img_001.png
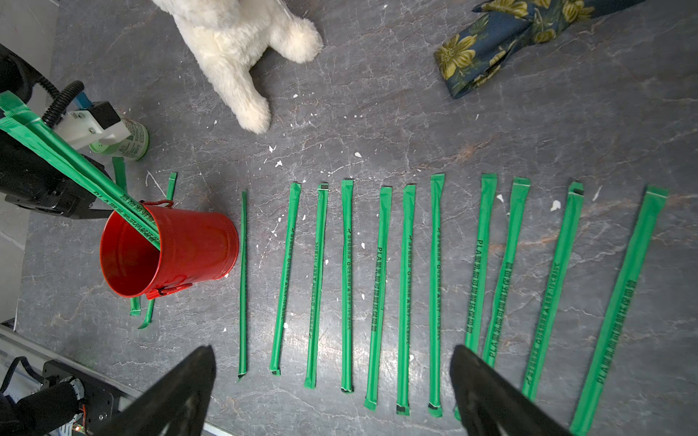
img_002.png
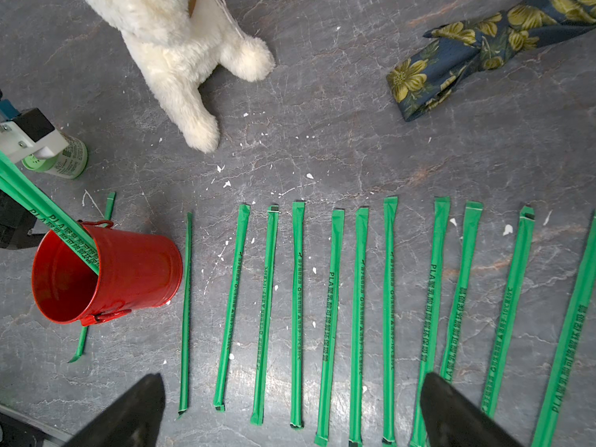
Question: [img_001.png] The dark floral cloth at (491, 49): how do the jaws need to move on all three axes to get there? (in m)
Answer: right by 0.153, then up by 0.120, then forward by 0.228

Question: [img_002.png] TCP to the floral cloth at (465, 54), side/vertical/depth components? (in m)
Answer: right by 0.161, then up by 0.119, then forward by 0.242

